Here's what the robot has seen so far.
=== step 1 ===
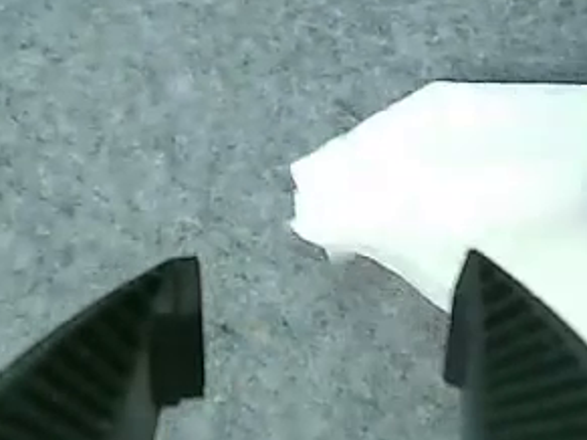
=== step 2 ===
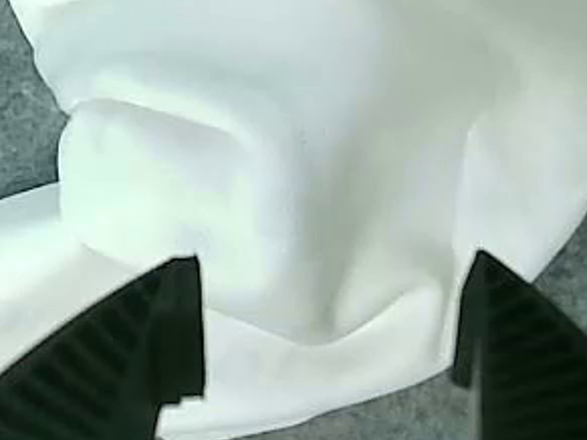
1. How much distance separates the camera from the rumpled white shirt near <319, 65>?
194 millimeters
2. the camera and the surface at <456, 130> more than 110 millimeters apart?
Yes
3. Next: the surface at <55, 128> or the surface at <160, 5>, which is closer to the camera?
The surface at <160, 5>
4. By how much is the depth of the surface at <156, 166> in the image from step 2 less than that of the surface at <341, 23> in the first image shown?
74 millimeters
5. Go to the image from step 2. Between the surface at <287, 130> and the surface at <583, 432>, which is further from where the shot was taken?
The surface at <287, 130>
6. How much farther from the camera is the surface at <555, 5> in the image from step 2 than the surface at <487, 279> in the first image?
77 millimeters
